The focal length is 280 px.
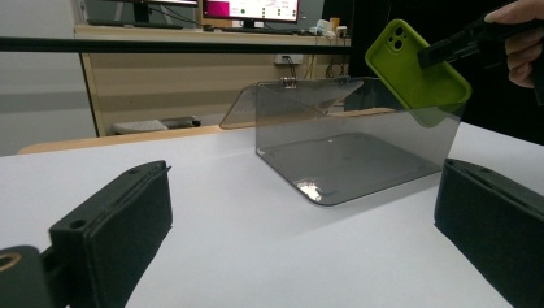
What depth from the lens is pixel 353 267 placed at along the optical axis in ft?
0.721

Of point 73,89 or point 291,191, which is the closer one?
point 291,191

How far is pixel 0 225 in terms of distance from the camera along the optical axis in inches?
9.45

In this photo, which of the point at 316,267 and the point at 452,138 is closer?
the point at 316,267

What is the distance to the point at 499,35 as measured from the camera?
29.3 centimetres

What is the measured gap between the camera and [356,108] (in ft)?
1.625

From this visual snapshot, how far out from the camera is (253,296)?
191 mm

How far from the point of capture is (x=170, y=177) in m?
0.331

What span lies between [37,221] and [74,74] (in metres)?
1.151

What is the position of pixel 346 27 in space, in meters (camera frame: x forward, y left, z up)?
(1.657, -0.438, 0.744)

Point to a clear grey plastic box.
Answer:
(351, 154)

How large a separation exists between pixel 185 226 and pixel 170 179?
0.299ft

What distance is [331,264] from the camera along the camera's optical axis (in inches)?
8.72

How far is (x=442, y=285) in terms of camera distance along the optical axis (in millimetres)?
207

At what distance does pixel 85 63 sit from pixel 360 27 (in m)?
1.264

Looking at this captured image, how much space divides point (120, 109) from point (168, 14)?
821 millimetres

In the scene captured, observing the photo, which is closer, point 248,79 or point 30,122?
point 30,122

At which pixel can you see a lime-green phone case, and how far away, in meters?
[418,72], 0.385 meters

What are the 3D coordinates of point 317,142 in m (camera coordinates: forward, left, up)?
(0.273, -0.044, 0.011)
